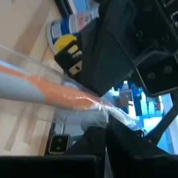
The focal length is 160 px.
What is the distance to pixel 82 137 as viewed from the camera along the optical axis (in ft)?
0.23

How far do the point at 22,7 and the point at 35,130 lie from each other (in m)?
0.27

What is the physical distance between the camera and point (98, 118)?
8.7 cm

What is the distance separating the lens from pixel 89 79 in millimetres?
94

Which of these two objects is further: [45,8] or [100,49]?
[45,8]

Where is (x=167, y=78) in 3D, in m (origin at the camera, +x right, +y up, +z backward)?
(0.083, 0.011, -0.169)

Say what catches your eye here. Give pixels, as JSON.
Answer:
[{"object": "clear crinkly wrap", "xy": [31, 86]}]

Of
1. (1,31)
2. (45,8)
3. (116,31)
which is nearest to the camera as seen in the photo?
(116,31)

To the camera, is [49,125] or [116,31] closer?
[116,31]

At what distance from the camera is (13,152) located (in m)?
0.28

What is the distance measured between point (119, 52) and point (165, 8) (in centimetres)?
5.1

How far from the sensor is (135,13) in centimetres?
11.4

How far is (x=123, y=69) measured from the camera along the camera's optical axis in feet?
0.35

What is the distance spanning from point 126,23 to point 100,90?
55mm

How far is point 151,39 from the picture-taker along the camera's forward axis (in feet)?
0.39

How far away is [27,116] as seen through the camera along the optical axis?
32.1 cm

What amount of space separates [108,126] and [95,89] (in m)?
0.02

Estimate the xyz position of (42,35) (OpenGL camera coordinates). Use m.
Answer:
(-0.121, 0.139, -0.423)
